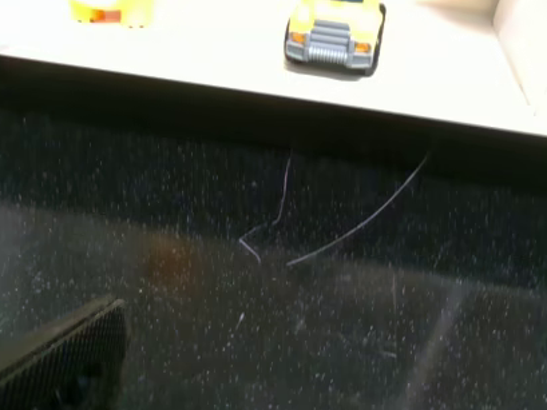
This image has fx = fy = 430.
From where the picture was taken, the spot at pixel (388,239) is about 0.303 meters away.
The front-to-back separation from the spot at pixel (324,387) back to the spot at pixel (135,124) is 0.178 meters.
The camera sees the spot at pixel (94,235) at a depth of 0.305 meters.
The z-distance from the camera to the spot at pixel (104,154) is 0.371 meters.
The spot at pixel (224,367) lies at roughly 0.235 meters from the camera.
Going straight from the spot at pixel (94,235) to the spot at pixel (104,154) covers 0.093 meters.
